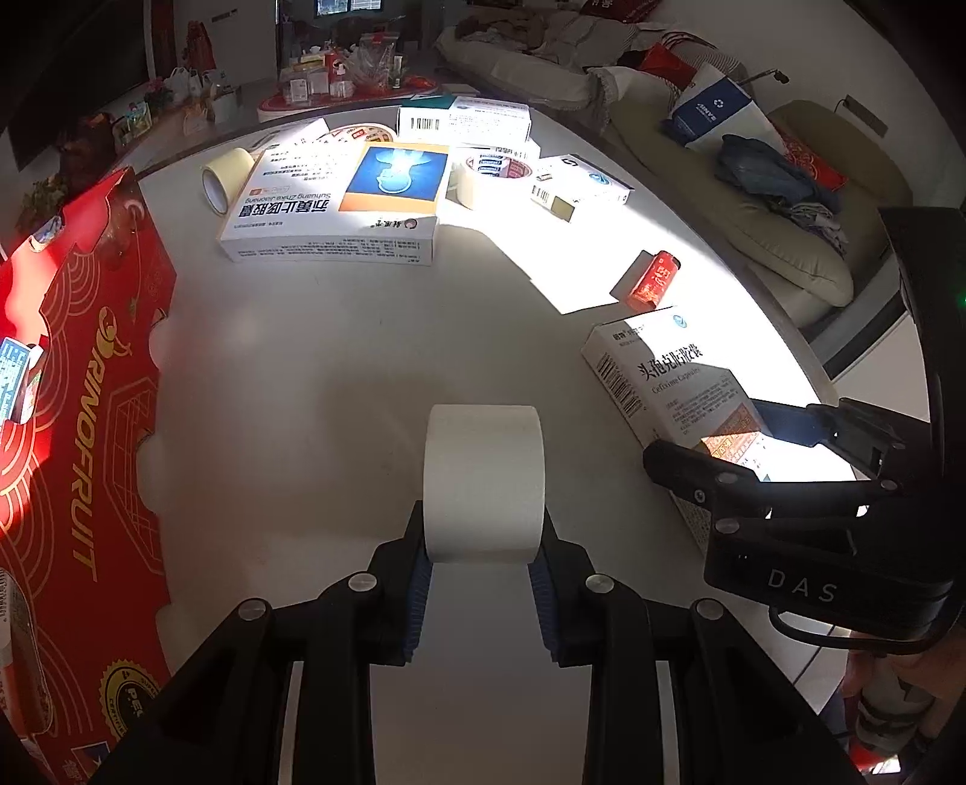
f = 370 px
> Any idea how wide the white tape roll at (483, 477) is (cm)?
2.9 centimeters
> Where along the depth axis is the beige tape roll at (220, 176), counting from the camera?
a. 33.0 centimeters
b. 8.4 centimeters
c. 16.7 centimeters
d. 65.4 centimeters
c
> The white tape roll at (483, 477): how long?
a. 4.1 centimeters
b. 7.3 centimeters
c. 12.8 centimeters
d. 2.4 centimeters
a
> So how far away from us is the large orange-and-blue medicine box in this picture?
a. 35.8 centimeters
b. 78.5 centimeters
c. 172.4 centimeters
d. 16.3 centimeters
d
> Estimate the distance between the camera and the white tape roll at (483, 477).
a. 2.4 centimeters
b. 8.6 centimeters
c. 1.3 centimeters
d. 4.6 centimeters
b
